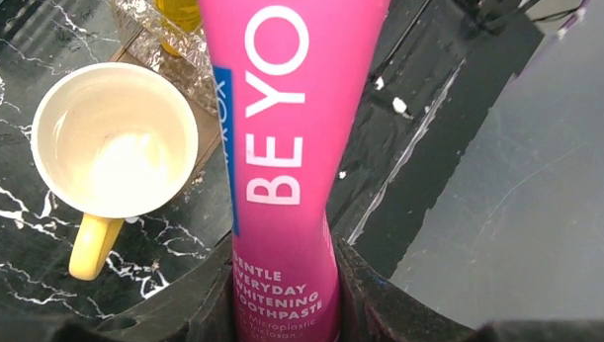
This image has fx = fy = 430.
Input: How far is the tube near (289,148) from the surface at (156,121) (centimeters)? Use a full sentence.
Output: The actual distance between the tube near (289,148) and the surface at (156,121) is close to 17.8 cm.
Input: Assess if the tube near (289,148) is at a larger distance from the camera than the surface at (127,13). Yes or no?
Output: No.
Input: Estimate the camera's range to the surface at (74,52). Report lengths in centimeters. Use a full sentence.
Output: The depth of the surface at (74,52) is 33.4 cm.
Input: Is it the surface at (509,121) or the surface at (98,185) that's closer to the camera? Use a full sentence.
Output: Comparing the surface at (509,121) and the surface at (98,185), the smaller distance from the camera belongs to the surface at (98,185).
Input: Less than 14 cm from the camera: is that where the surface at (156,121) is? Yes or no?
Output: No.
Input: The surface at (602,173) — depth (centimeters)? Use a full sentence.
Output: The z-distance from the camera to the surface at (602,173) is 49.4 cm.
